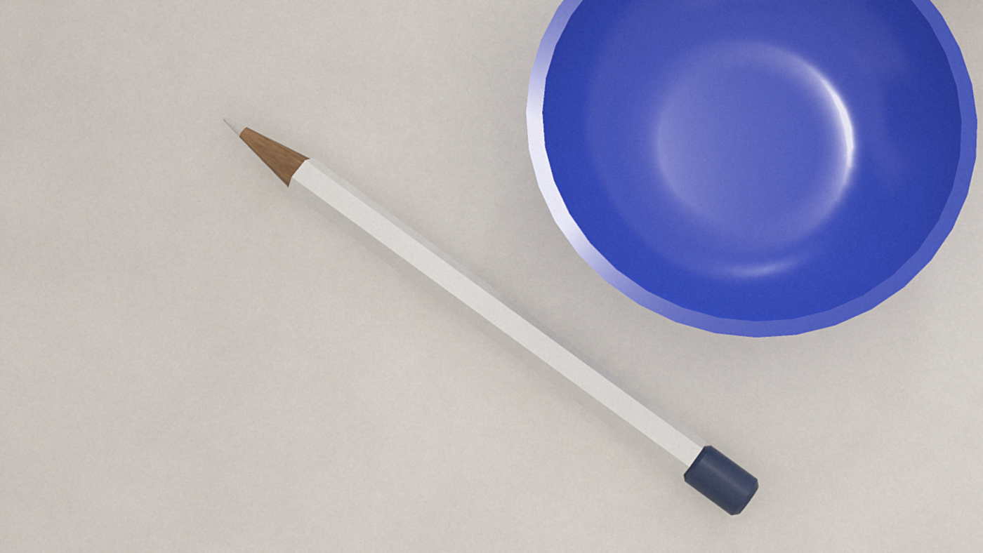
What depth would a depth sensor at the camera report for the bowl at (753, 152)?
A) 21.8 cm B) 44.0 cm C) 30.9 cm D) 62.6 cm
C

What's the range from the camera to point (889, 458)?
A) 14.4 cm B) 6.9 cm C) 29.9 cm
C

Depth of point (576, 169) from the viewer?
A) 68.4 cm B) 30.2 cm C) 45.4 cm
B

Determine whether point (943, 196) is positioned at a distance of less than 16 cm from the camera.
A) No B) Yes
A

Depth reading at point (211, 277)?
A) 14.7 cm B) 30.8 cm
B

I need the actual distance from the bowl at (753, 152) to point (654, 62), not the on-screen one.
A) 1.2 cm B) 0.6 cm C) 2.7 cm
C

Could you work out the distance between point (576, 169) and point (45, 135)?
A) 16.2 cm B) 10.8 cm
B

